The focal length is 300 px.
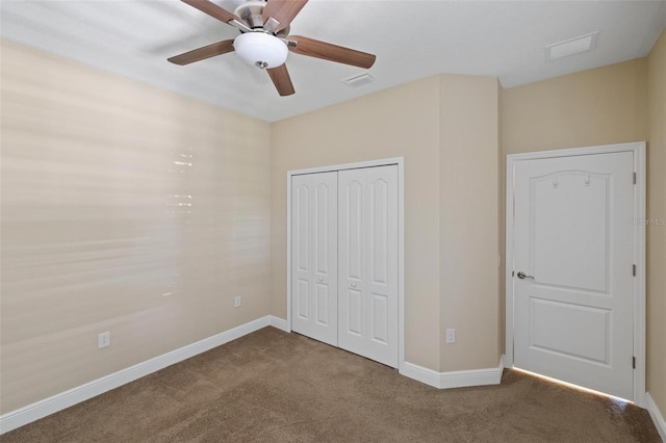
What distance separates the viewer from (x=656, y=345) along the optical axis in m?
2.13

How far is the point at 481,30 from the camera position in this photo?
1.98 metres

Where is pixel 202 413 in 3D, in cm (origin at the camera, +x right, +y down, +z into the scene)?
(-98, 144, 224)

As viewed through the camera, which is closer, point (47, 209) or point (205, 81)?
point (47, 209)

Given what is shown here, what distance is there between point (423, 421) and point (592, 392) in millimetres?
1531

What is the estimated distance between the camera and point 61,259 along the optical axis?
7.55ft

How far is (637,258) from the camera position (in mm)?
2311

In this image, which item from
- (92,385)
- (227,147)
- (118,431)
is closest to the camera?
(118,431)

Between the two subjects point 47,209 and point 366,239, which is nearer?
point 47,209

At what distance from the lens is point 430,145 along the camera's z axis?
2646 mm

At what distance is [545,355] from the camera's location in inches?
106

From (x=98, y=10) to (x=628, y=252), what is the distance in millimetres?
4067

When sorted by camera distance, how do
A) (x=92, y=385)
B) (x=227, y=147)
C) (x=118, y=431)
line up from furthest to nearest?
(x=227, y=147)
(x=92, y=385)
(x=118, y=431)

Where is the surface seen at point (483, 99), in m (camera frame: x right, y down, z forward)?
(1.31, -1.06, 2.61)

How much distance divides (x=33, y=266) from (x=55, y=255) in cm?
14

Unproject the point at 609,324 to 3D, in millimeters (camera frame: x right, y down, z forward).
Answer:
(2237, 838, 2426)

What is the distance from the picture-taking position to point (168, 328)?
2.94 metres

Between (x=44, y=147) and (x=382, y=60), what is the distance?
264 centimetres

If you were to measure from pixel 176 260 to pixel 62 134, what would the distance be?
4.50ft

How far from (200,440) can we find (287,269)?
2005 mm

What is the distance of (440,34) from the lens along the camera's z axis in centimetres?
202

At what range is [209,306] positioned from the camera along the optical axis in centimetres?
331
